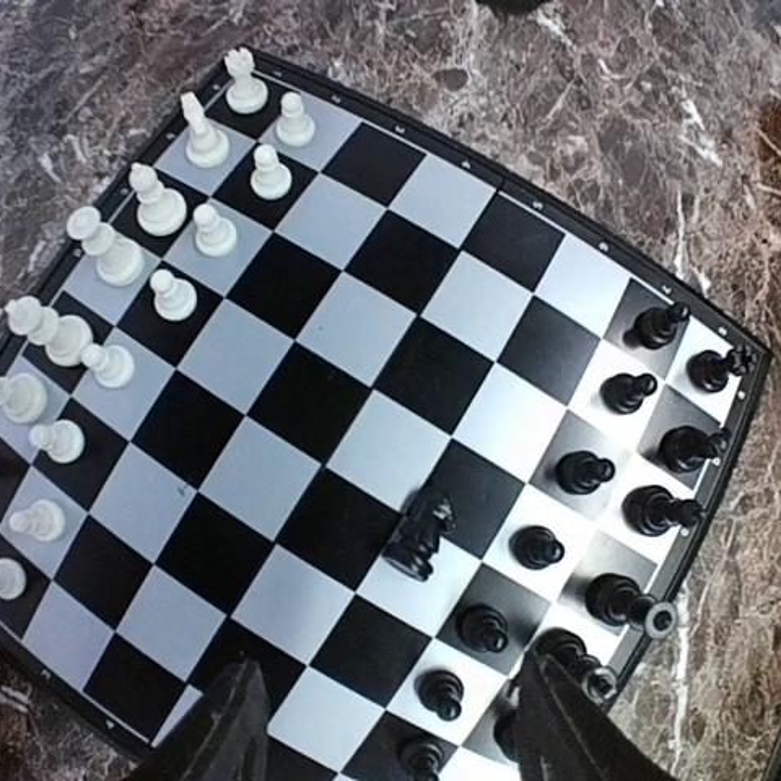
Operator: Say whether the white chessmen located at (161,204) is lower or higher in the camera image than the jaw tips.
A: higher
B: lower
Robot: A
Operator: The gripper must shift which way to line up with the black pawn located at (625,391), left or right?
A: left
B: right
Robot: B
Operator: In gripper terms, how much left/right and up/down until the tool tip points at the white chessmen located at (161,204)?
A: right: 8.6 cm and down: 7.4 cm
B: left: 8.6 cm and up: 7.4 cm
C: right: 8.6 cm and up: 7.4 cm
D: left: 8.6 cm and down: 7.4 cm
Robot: B
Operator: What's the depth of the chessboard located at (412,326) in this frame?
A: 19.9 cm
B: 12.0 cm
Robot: A
